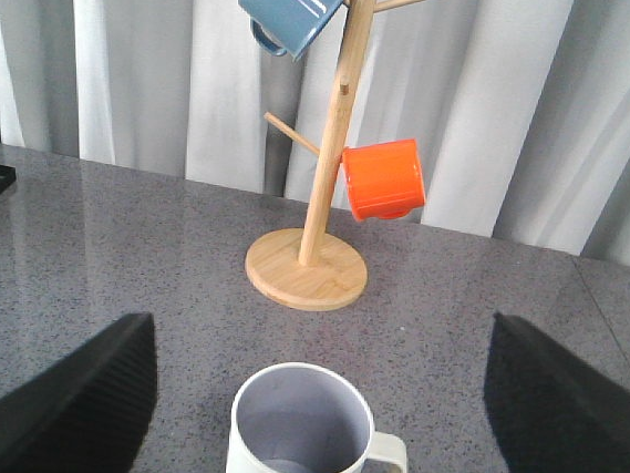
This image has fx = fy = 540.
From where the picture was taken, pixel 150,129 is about 70.9 cm away.
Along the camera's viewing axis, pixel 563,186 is 67.2 cm out.
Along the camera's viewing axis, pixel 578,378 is 8.8 cm out.
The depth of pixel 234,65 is 62.9 cm.
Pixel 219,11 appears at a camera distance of 60.2 cm.
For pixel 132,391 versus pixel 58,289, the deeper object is pixel 58,289.
